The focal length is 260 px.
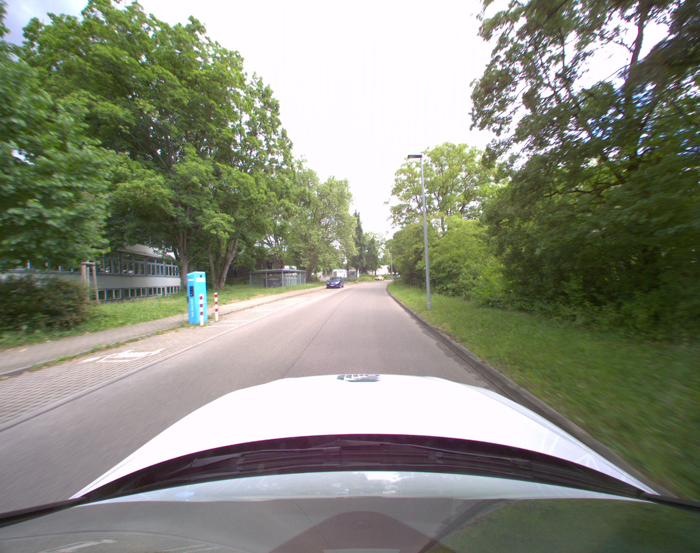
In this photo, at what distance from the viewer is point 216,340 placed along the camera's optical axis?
6.68 m

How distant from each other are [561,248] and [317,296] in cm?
1588

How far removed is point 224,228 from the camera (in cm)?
1719

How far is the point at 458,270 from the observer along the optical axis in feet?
44.3

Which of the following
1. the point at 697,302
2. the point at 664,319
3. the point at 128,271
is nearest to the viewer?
the point at 697,302

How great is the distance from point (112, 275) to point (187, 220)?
1726cm

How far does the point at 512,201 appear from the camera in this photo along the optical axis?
7.03 metres

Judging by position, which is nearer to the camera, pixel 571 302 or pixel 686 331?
pixel 686 331

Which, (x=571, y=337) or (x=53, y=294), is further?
(x=53, y=294)

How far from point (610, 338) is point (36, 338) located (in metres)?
12.9

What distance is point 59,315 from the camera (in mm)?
7404

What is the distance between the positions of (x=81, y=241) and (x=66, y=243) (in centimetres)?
47

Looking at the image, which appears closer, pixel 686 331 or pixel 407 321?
pixel 686 331

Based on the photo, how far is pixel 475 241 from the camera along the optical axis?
15.9m

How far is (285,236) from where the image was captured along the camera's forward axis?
2863 cm

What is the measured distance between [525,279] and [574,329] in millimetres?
3016

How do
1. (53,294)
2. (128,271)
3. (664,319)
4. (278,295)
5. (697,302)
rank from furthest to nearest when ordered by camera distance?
(128,271)
(278,295)
(53,294)
(664,319)
(697,302)

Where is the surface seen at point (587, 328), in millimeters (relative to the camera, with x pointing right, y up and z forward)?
(5428, -1237, 6119)

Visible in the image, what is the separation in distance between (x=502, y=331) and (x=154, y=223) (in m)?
21.9

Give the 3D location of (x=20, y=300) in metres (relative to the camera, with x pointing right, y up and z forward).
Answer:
(-8.74, -0.65, 6.85)

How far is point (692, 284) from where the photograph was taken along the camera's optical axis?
4.73 meters

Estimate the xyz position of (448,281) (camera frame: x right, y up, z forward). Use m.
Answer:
(5.15, -0.34, 14.38)

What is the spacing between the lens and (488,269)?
13.1 m
